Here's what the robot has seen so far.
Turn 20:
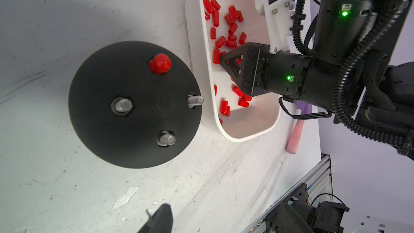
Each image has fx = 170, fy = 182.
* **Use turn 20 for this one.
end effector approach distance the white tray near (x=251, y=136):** 17.4 cm
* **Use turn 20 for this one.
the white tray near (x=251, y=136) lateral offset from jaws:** 3.9 cm right
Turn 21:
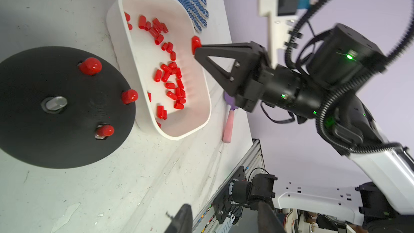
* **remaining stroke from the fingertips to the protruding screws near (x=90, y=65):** 9.0 cm
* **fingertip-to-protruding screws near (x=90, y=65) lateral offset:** 12.1 cm left
